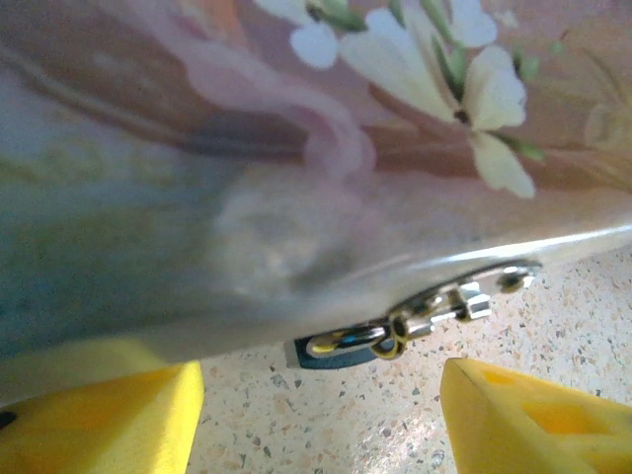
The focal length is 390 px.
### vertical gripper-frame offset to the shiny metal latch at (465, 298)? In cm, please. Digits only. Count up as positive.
4.5

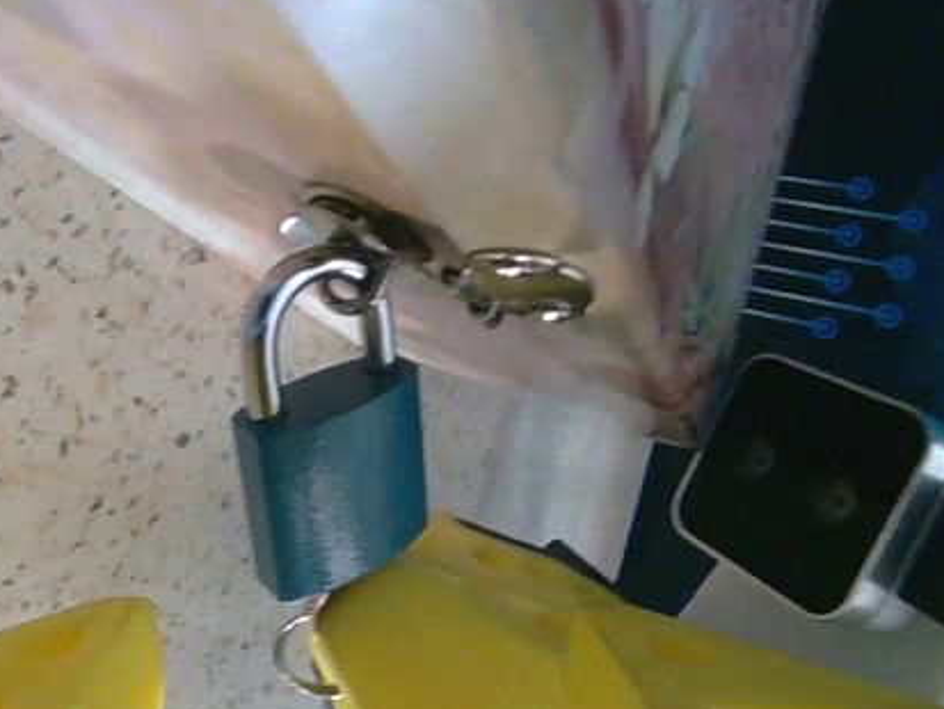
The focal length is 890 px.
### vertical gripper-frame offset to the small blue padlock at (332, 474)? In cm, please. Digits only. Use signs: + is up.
0.8

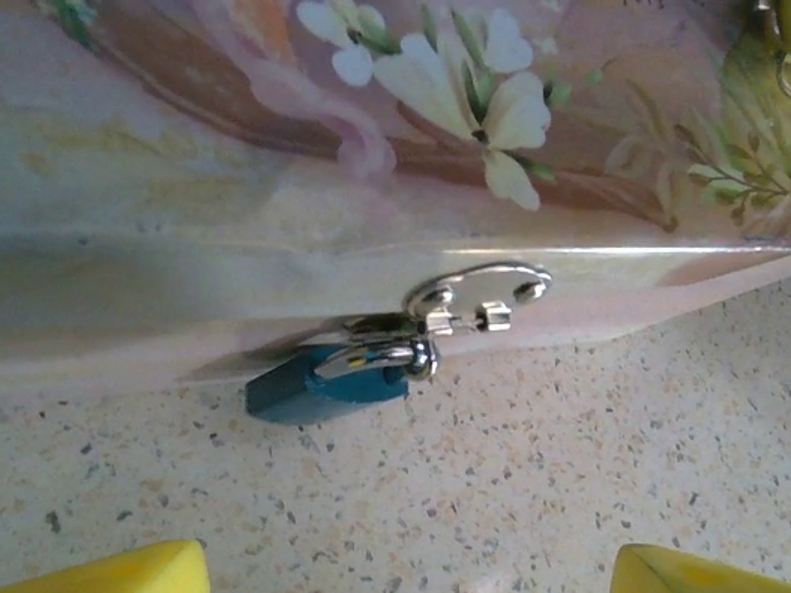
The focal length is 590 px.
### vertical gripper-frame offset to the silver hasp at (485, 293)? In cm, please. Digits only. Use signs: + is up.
4.4

